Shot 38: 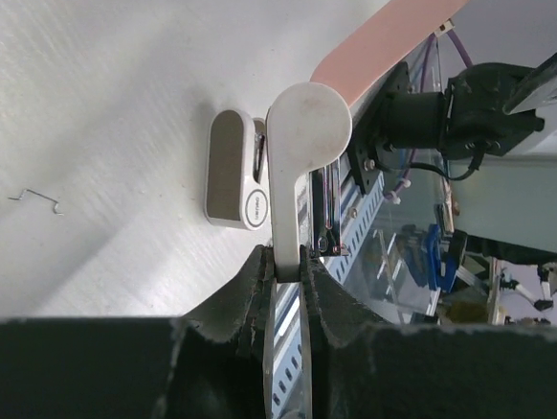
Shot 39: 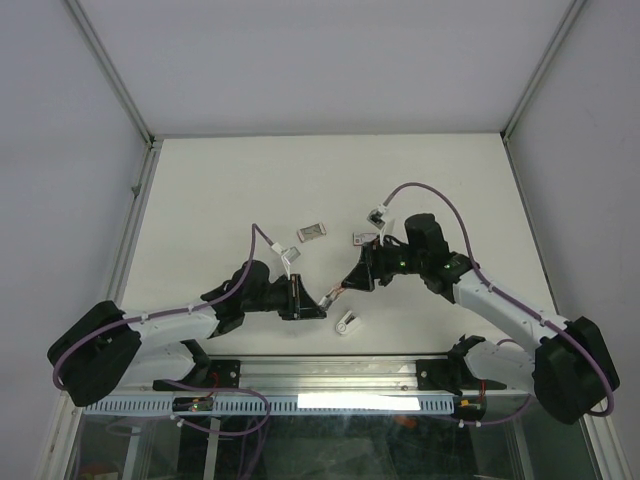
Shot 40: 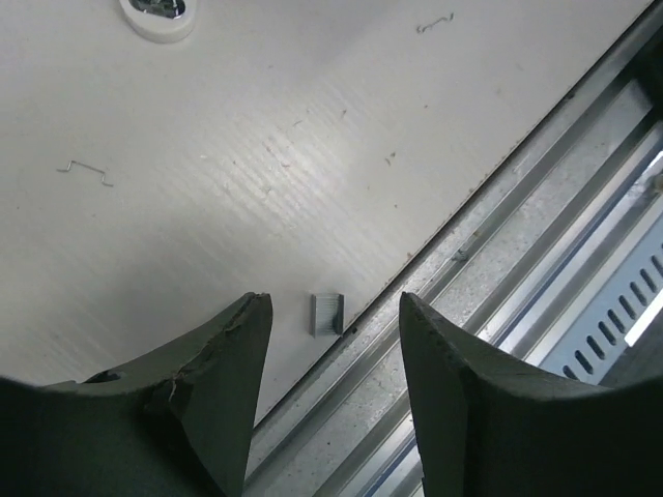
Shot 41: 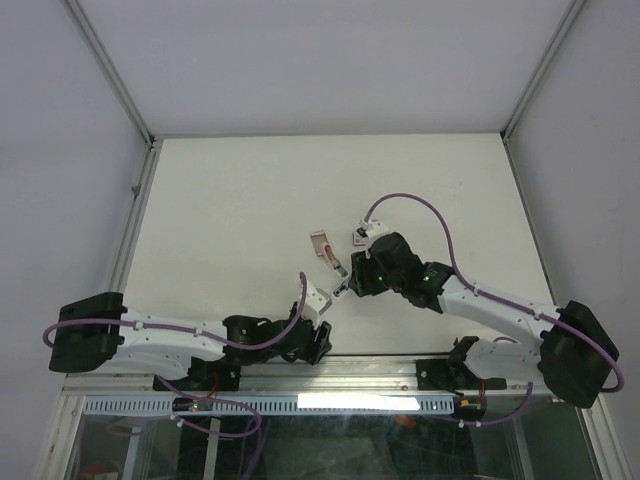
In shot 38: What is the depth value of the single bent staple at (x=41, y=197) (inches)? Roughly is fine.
6
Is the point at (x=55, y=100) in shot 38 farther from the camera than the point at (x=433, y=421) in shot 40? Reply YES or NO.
YES
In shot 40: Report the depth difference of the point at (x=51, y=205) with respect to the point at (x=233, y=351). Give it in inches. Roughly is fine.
2
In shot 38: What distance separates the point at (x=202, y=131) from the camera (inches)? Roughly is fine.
8
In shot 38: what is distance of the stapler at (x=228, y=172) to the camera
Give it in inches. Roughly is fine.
8
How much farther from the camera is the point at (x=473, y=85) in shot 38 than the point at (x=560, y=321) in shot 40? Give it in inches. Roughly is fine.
5
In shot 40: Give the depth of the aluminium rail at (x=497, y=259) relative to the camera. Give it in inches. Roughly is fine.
8
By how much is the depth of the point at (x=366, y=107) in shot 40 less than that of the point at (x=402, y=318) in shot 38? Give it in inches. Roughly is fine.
16
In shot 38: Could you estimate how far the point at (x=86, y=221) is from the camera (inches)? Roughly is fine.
6
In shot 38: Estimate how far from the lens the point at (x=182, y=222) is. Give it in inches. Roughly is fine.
8
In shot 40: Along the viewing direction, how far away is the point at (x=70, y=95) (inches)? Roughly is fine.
6
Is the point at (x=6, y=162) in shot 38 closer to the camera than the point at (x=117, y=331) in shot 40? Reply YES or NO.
YES
